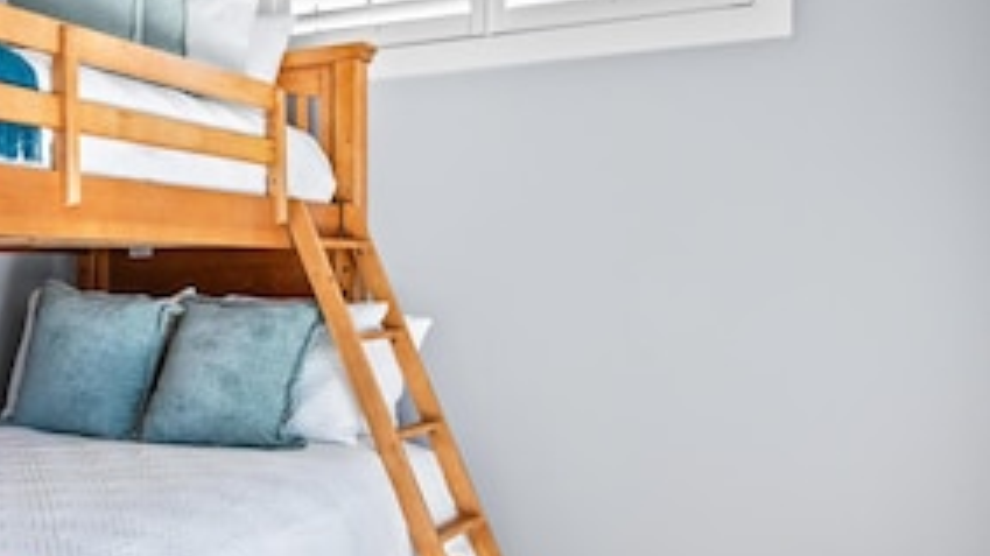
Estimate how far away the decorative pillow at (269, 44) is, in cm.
306.1
